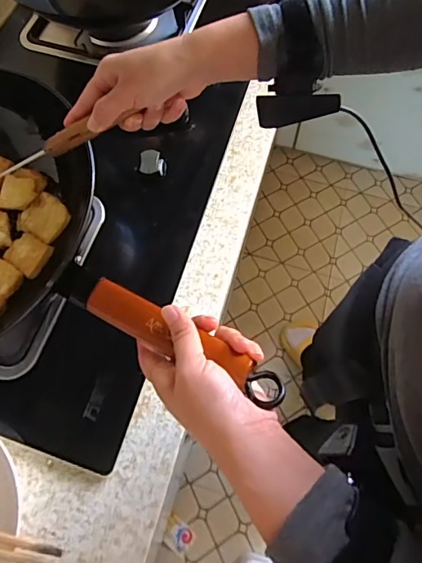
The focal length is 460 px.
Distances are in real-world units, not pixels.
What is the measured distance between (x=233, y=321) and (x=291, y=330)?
15.9cm

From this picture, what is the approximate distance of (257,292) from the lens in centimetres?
134.0

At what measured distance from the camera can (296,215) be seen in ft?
4.510

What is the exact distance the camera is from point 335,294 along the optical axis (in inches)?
52.32

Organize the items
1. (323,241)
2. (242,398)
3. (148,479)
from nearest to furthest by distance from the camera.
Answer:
(242,398) < (148,479) < (323,241)

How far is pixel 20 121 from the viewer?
475 mm

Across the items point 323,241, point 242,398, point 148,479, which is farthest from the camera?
point 323,241

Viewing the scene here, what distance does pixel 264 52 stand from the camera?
332 mm

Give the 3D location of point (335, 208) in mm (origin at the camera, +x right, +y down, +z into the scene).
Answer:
(382, -238, 1370)

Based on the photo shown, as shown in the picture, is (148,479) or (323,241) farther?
(323,241)

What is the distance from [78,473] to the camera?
53.1 centimetres

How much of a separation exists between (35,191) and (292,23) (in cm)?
34.7

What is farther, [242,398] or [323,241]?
[323,241]

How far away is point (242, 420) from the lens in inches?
12.99

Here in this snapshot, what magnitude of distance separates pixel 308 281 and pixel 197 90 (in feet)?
3.372

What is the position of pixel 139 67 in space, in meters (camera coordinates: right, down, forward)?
(-0.058, -0.172, 0.333)

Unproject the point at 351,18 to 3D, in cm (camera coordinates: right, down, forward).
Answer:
(10.7, -19.9, 30.0)

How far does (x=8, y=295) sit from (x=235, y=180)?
0.301m

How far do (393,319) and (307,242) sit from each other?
1004mm

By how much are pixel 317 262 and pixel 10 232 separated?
3.249 feet

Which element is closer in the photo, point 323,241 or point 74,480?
point 74,480

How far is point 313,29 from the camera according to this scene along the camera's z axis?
0.309 meters

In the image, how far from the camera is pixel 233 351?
36.3 centimetres
